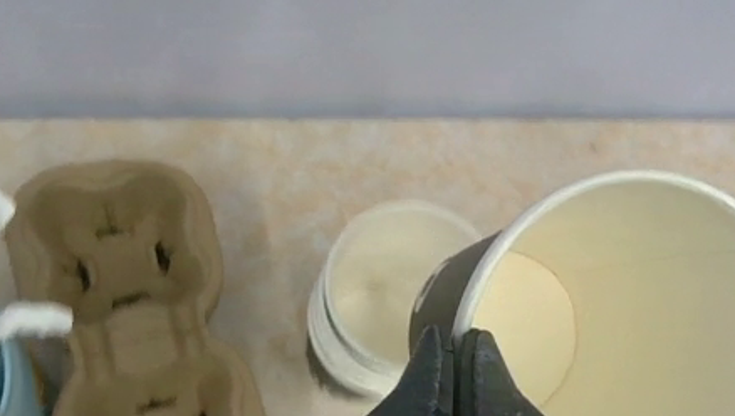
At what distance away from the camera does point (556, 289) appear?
21.6 cm

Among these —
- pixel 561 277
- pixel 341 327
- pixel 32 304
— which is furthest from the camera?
pixel 32 304

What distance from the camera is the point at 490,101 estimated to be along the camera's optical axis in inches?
24.02

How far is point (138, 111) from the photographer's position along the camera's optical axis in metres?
0.548

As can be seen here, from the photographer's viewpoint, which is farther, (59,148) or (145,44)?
(59,148)

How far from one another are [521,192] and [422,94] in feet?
0.377

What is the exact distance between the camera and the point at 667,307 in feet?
0.606

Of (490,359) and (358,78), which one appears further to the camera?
(358,78)

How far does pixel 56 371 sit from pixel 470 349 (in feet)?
1.170

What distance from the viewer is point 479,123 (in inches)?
24.34

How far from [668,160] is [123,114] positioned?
46.5 cm

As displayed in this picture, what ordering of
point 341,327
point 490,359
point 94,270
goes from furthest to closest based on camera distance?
1. point 94,270
2. point 341,327
3. point 490,359

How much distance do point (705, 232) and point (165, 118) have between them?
0.456m

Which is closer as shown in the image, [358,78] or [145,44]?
[145,44]

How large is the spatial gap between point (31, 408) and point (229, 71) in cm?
26.1

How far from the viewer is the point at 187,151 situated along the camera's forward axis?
1.797ft

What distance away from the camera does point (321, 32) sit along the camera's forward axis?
0.499m

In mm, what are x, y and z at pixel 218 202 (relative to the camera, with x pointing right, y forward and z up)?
(-104, 538, 3)

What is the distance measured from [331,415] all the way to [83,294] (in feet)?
0.570

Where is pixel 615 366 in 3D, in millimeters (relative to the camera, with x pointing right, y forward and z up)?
(71, 200, -46)

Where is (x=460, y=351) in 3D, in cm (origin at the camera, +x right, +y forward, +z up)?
(1.7, 12.9, -2.6)

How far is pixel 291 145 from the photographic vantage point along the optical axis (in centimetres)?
56.9

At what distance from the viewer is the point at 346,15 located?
1.597 feet
